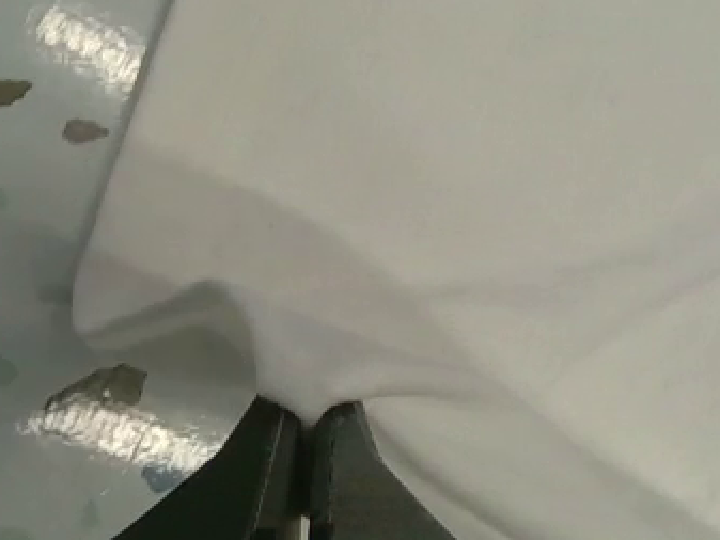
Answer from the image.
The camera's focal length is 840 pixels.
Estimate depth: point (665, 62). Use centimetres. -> 24.5
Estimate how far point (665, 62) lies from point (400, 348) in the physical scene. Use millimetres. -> 117
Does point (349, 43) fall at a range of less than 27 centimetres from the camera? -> Yes
